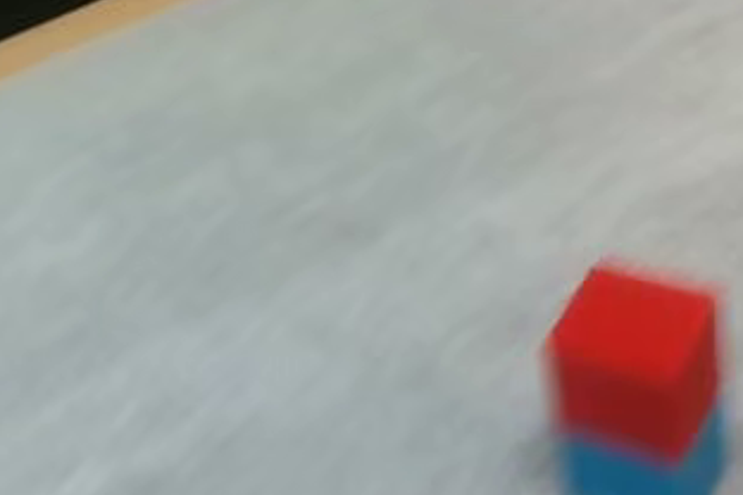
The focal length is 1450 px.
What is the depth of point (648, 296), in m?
0.42
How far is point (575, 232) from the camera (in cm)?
57.0
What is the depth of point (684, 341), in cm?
40.9
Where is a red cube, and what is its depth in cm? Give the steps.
Location: (634, 339)
Edge pixels: (549, 340), (717, 384)
Size in pixels = sqrt((717 - 549)^2 + (384 - 340)^2) = 174 px
Actual size: about 5.1 cm
Distance = focal length * actual size / size in pixels = 1450 * 5.1 / 174 = 42.5 cm
